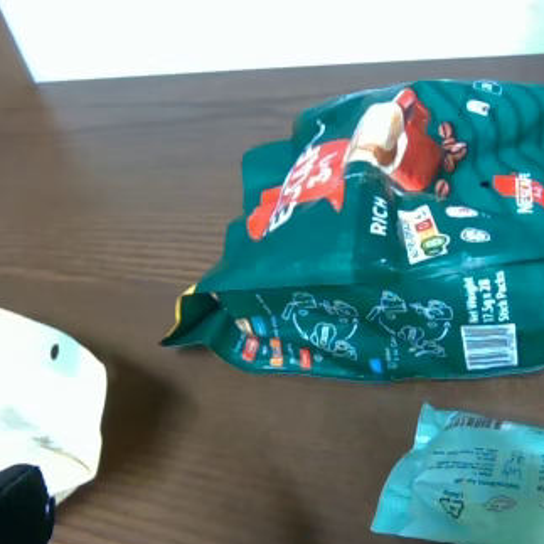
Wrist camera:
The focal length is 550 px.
would 0.058 meters of forward travel leave the gripper short of the packet at pixel (413, 266)
Answer yes or no. Yes.
So is the packet at pixel (413, 266) left of the fingers, or right of them? Right.
